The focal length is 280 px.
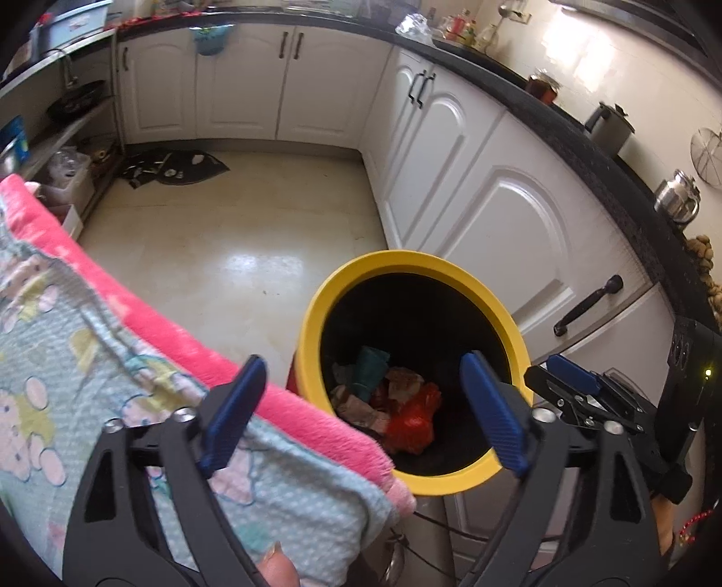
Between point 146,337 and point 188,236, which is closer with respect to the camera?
point 146,337

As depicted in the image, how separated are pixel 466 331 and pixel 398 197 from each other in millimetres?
603

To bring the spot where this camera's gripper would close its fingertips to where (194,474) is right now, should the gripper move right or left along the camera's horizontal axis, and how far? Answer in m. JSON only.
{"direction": "left", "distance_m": 0.040}

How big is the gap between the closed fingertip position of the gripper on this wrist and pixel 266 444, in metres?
0.076

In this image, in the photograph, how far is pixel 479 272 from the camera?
0.489 metres

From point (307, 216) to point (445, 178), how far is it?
0.610 meters

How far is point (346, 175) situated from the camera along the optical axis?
1276 millimetres

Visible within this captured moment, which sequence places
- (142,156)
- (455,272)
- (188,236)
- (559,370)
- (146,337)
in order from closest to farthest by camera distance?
(146,337) < (559,370) < (455,272) < (188,236) < (142,156)

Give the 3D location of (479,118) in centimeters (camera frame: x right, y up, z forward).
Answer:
(24.4, 34.7, 45.6)

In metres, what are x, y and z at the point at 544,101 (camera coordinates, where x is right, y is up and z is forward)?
(0.447, 0.452, 0.451)

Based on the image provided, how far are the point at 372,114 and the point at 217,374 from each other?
124.2 cm

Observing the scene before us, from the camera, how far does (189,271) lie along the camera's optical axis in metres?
0.775

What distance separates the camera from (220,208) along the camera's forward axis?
959mm

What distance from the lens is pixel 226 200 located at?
3.251 feet

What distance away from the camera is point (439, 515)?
53.2 cm

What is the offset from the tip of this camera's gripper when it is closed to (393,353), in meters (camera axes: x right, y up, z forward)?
(0.057, -0.079, 0.338)

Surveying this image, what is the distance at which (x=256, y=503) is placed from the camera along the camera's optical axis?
0.115 metres

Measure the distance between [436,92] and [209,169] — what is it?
3.308ft

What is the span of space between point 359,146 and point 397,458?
1321mm

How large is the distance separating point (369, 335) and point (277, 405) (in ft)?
0.923

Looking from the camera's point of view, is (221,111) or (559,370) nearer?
(559,370)

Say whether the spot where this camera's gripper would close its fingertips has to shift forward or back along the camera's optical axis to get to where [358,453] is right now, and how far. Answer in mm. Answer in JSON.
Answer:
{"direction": "forward", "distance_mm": 25}

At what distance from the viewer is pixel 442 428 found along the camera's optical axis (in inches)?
13.89

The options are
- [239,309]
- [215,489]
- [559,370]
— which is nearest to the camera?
[215,489]

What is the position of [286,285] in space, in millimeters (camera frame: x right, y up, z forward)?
(-233, 9, 857)

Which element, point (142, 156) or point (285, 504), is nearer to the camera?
point (285, 504)

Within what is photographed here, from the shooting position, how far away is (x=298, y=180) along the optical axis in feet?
3.822
